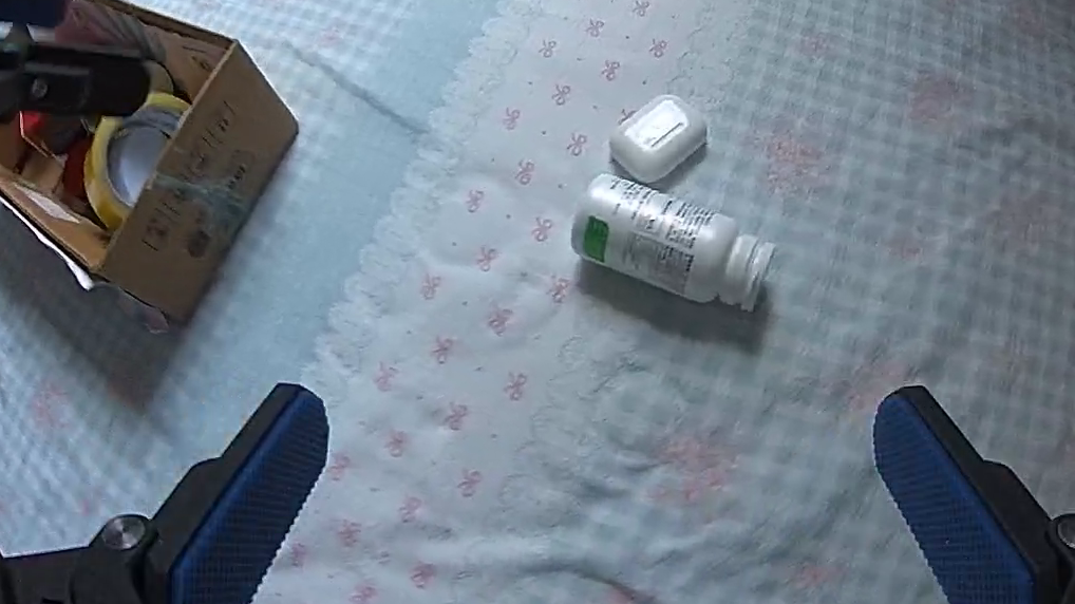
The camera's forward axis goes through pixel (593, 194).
Determine the 3D coordinates of the yellow tape roll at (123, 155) in the camera frame, defined as x right, y down, z forward, and express them in centimetres.
(-30.4, -3.4, 33.4)
Hey, could you tell me where the white pill bottle sits relative to the gripper camera? Give me x, y, z in centimetres, with the axes defined as x right, y down, z forward.
(2.8, 1.4, 33.5)
